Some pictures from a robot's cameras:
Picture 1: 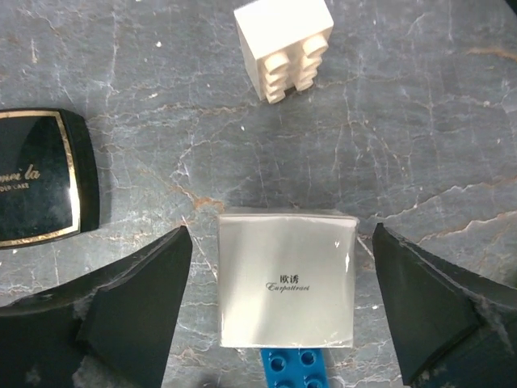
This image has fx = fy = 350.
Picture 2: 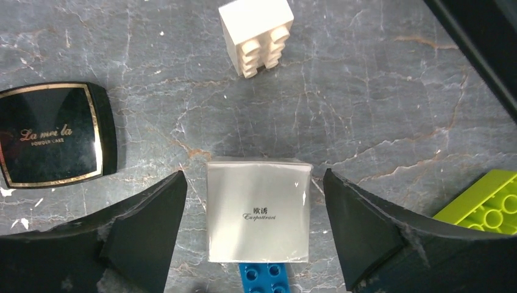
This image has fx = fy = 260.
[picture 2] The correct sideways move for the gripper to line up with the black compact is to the left.
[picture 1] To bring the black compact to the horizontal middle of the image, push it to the right.
